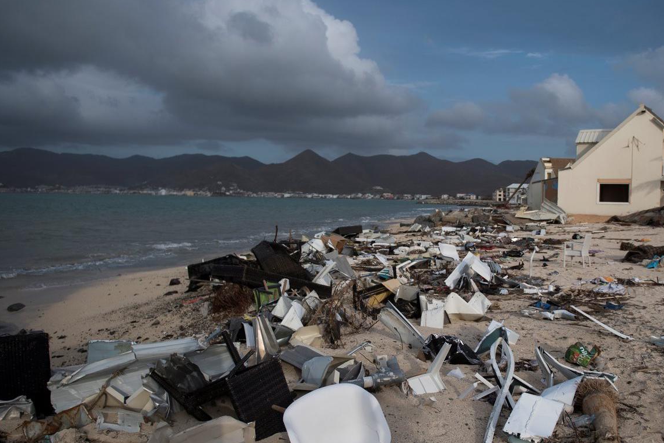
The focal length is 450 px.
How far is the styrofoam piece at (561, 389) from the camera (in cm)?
358.4
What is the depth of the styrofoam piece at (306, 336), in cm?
531.2
